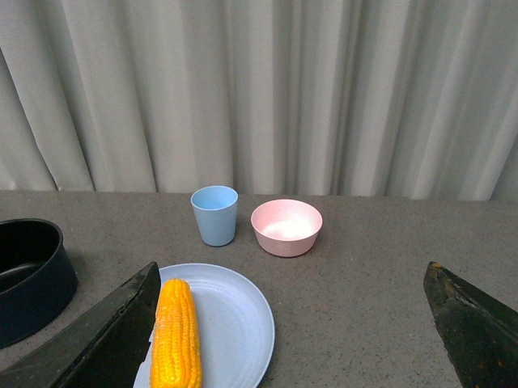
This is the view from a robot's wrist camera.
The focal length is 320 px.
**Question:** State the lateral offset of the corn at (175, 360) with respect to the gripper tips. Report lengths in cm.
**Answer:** left: 9.1 cm

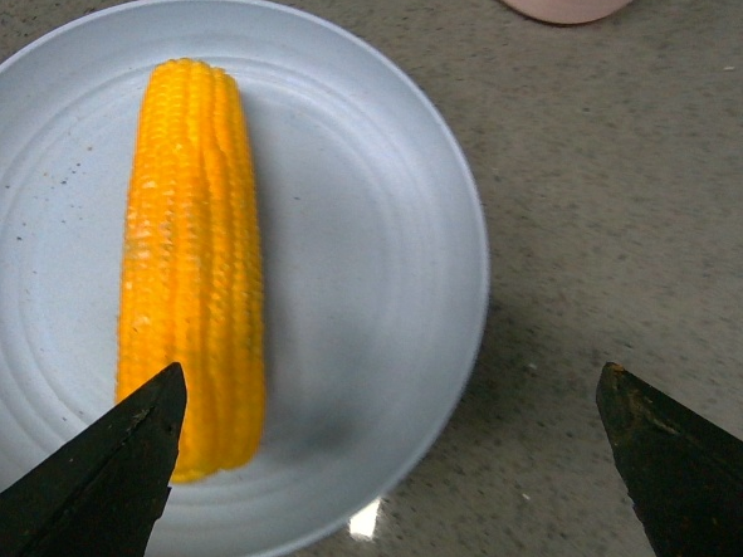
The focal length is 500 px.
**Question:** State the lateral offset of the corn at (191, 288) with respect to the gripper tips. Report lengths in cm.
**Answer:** left: 5.6 cm

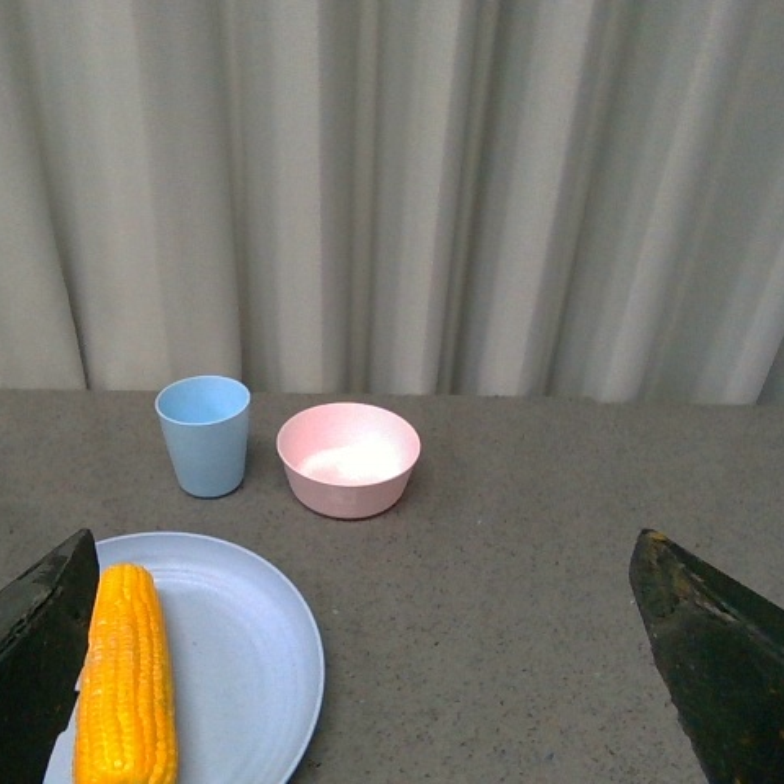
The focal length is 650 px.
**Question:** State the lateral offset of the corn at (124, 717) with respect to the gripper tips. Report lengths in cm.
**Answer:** left: 9.5 cm

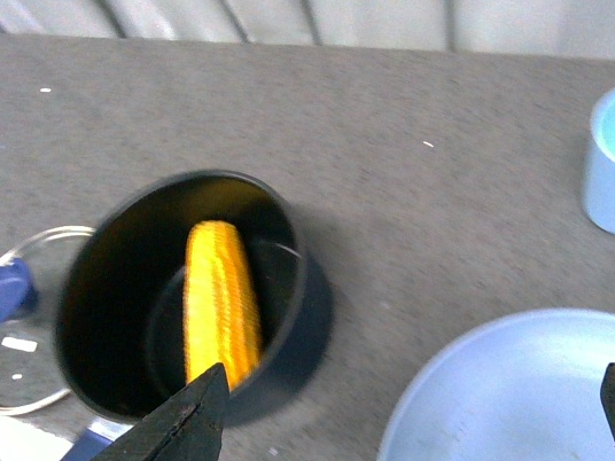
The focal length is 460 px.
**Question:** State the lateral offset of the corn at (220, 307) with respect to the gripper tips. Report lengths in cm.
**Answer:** left: 10.8 cm

